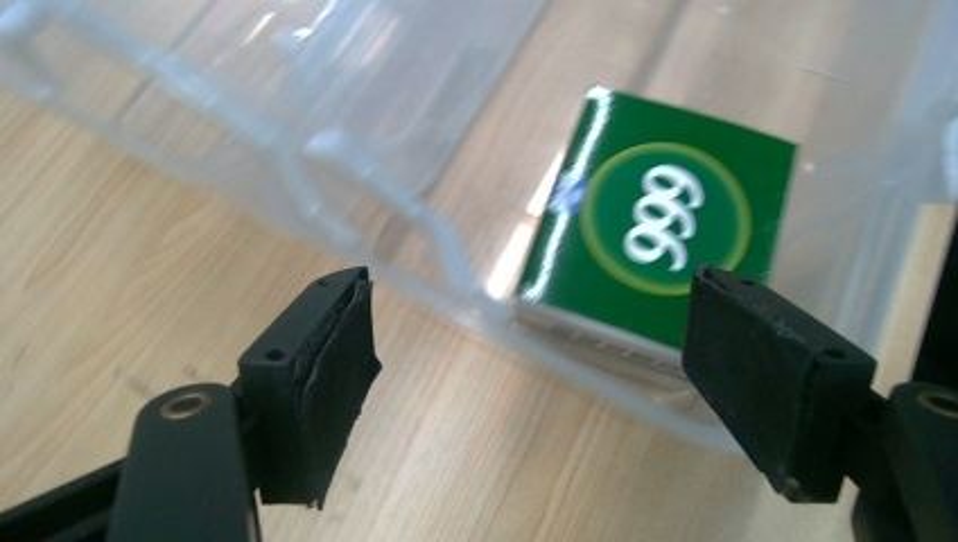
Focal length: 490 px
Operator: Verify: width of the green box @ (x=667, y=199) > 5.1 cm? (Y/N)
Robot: Y
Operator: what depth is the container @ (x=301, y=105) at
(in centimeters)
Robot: 28.9
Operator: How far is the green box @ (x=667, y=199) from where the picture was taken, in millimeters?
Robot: 160
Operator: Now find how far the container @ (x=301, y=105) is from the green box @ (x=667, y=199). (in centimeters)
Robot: 22.4
